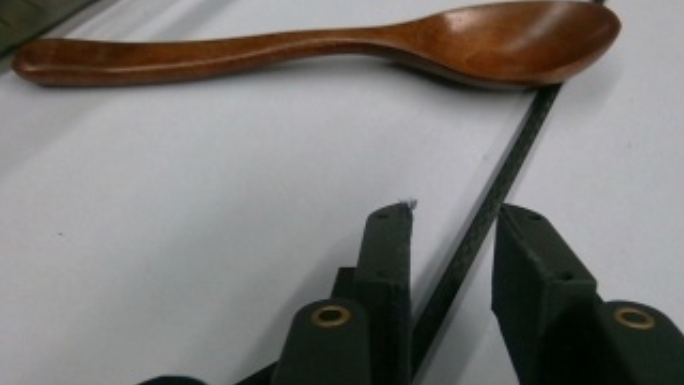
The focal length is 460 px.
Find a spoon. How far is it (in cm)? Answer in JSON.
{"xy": [387, 45], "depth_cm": 14.4}
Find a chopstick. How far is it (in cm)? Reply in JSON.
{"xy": [494, 185], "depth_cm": 13.7}
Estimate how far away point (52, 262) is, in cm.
11.6
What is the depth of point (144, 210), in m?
0.125
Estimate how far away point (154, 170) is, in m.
0.130
